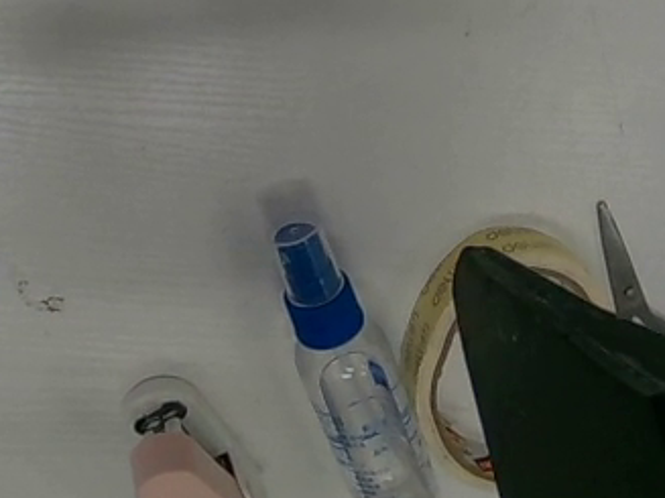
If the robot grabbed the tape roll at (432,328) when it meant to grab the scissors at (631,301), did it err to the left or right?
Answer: left
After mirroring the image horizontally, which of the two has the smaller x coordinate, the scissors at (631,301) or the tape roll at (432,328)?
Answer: the scissors
